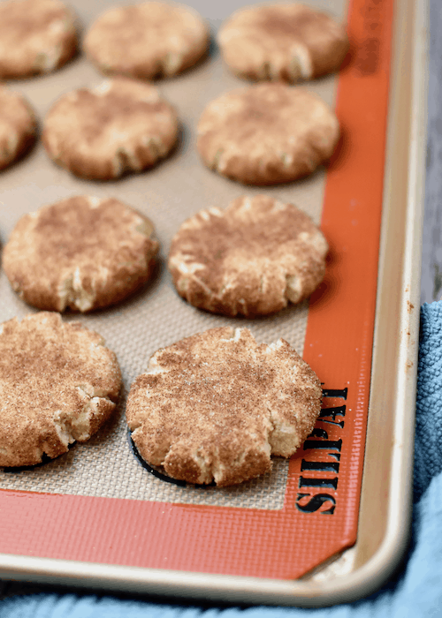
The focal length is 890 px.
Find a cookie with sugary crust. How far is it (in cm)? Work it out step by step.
Pixel: (222, 407)
Edge pixels: (128, 425), (319, 388)
Span in the image = sqrt((319 - 128)^2 + (425 - 388)^2) = 195 px
Physical span ≈ 6.3 cm
Distance = focal length * physical span / span in the image = 890 * 6.3 / 195 = 28.8 cm
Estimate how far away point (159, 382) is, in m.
0.295
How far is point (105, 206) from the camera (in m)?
0.348
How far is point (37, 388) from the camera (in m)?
0.295
